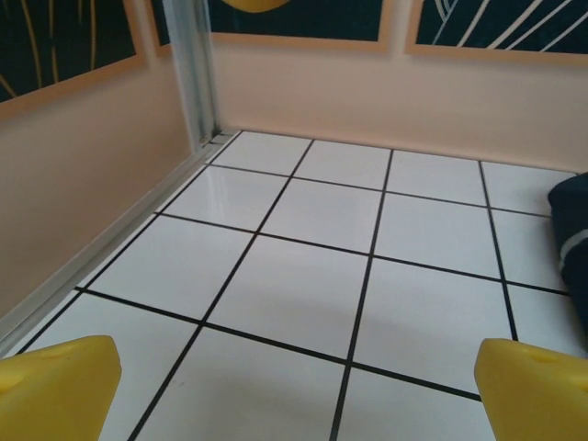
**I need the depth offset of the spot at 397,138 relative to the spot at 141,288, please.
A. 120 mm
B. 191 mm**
B

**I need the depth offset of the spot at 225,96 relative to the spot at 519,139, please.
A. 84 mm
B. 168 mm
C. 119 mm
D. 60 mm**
A

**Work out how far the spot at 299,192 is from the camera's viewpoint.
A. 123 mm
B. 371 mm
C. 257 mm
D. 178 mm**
B

